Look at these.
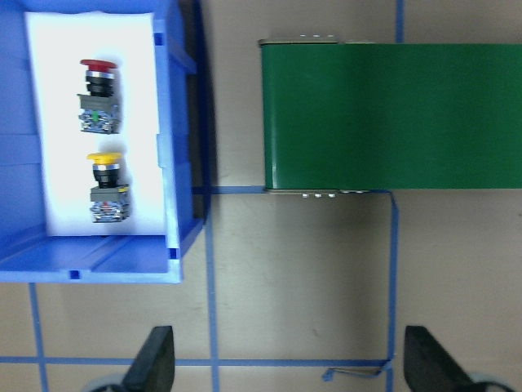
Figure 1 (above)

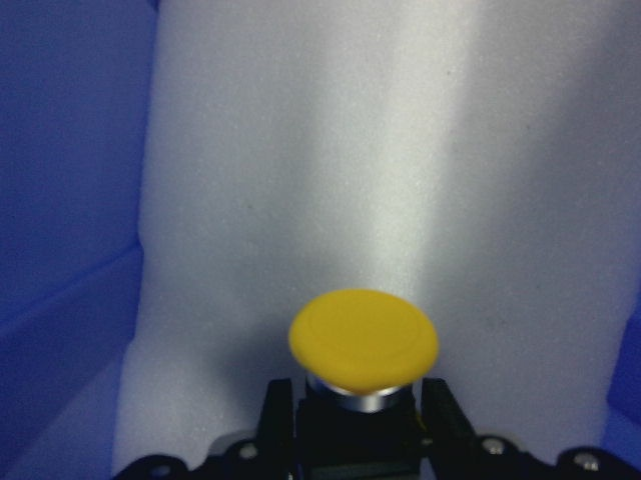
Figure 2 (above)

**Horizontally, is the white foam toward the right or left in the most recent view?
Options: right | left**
right

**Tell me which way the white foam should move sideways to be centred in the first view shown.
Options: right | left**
right

